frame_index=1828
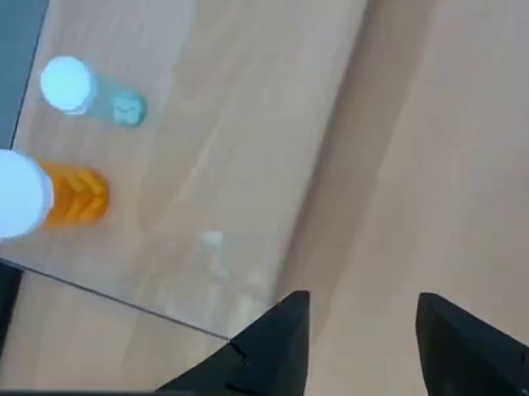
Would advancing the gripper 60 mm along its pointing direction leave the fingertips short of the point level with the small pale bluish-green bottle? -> Yes.
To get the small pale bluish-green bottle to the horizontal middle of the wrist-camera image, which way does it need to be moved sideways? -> Right.
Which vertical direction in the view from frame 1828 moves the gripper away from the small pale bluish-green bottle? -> Down.
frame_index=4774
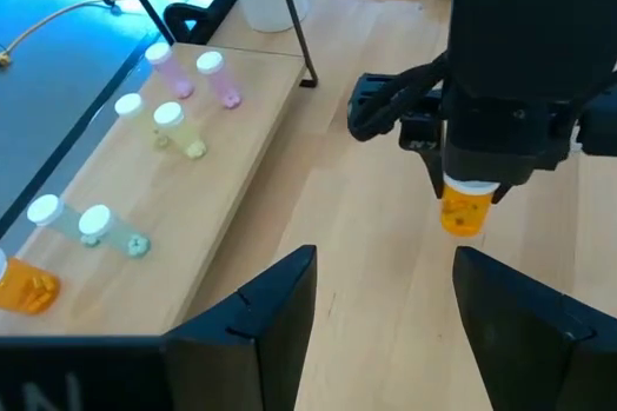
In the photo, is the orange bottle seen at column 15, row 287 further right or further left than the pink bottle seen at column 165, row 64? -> Left.
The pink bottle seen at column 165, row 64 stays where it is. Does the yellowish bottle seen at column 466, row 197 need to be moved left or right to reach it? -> Left.
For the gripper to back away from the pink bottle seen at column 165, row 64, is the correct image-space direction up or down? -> Down.
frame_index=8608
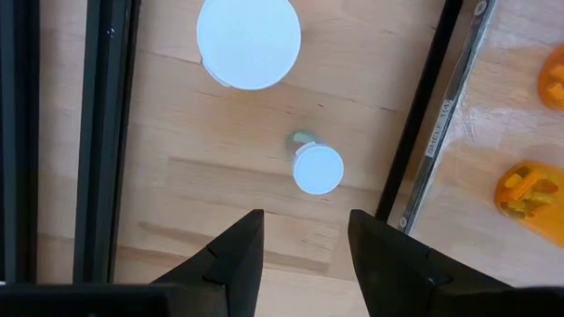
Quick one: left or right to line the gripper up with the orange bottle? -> Right.
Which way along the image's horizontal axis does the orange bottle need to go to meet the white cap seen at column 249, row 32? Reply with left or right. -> Left.
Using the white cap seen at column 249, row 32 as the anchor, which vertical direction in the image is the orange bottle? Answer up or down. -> Down.
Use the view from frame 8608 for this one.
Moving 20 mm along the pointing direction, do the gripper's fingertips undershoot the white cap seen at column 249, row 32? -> Yes.
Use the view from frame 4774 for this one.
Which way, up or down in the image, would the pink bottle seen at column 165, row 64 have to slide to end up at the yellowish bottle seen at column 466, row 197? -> Down.
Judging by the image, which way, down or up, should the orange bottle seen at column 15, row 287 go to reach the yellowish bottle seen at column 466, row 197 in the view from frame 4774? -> Up.
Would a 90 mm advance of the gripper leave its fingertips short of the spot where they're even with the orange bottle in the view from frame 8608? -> No.
